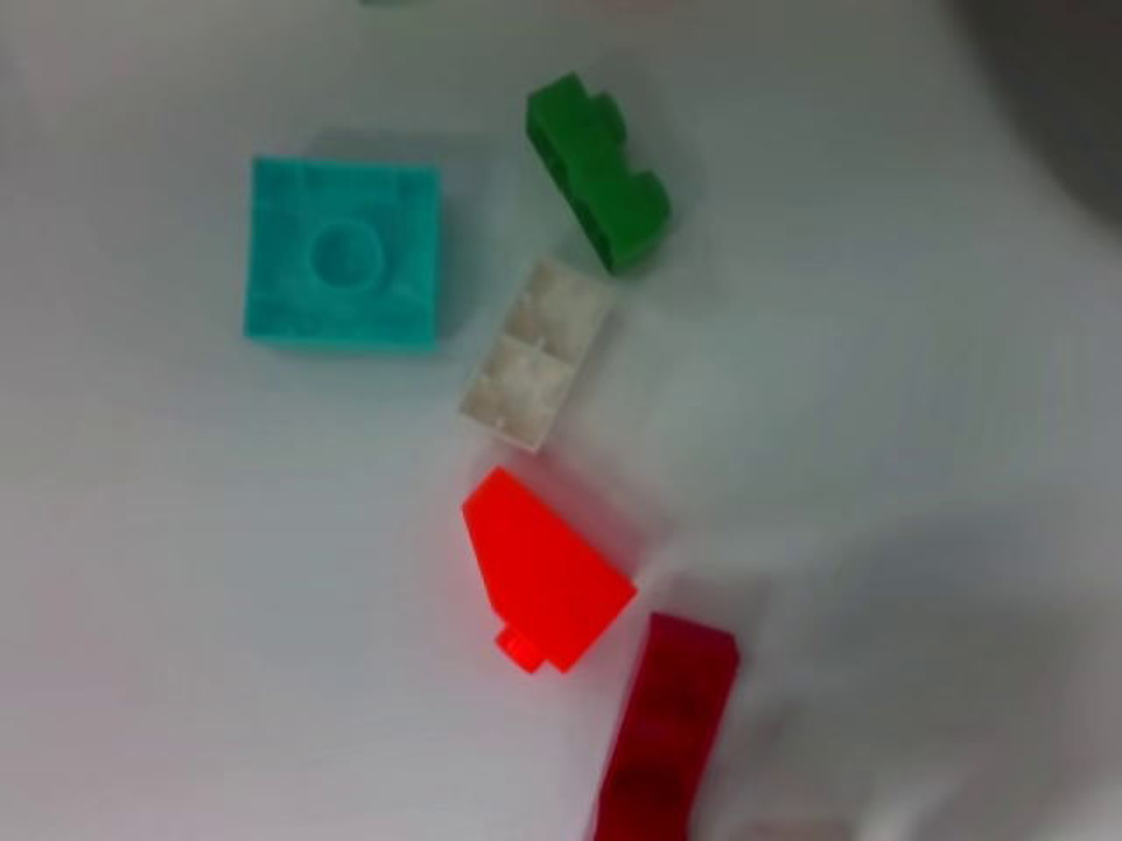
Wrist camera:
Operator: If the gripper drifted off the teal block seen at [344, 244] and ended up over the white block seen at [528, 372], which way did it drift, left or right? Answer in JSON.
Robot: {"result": "right"}
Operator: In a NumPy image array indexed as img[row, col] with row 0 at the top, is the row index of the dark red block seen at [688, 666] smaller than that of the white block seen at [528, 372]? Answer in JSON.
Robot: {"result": "no"}
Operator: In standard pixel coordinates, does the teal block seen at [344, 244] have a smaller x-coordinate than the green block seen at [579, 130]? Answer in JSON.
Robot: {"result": "yes"}
